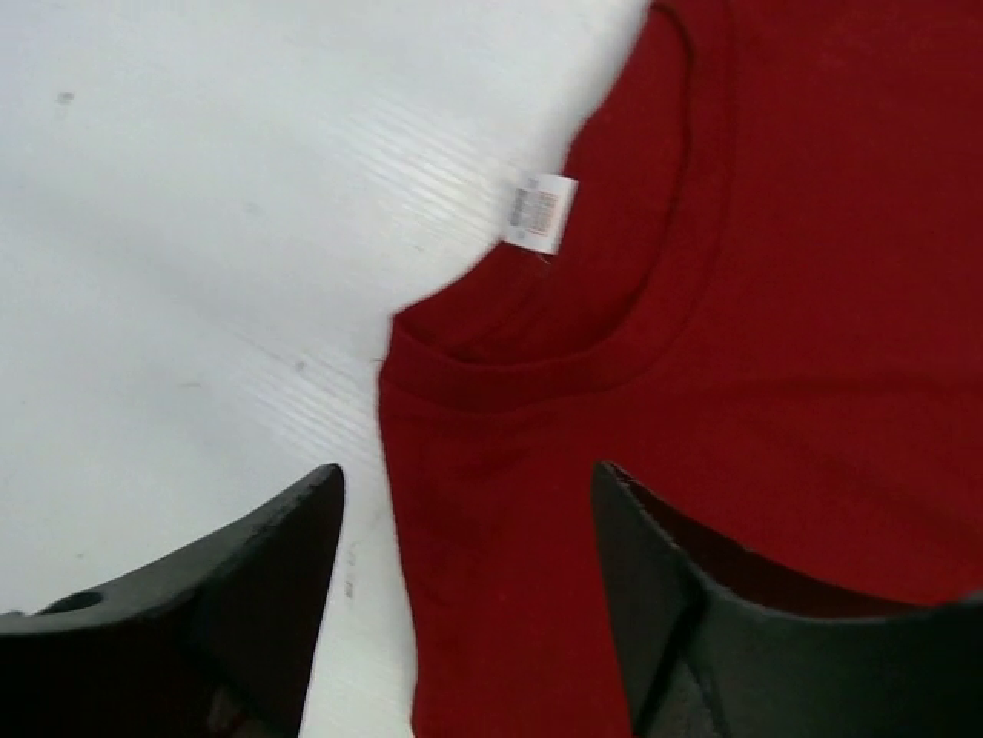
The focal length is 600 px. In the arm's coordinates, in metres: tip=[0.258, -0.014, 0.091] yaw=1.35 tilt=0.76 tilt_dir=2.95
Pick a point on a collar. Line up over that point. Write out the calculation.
Collar: pixel (569, 362)
Where the gripper would land: (483, 423)
Error right in the image ≈ 0.032 m
Error up in the image ≈ 0.023 m
Image right, in the arm's axes = (cos(yaw), sin(yaw)) = (cos(1.35), sin(1.35)) = (0.219, 0.976)
Image up, in the arm's axes = (-sin(yaw), cos(yaw)) = (-0.976, 0.219)
Move = error right * image right + error up * image up = 0.032 * (0.219, 0.976) + 0.023 * (-0.976, 0.219) = (-0.015, 0.036) m
Goal = tip + move = (0.258, -0.014) + (-0.015, 0.036) = (0.243, 0.022) m
Length of the move = sqrt((-0.015)^2 + 0.036^2) = 0.039 m
Lined up to begin with (within 0.02 m)? 0.039 >= 0.02, so no
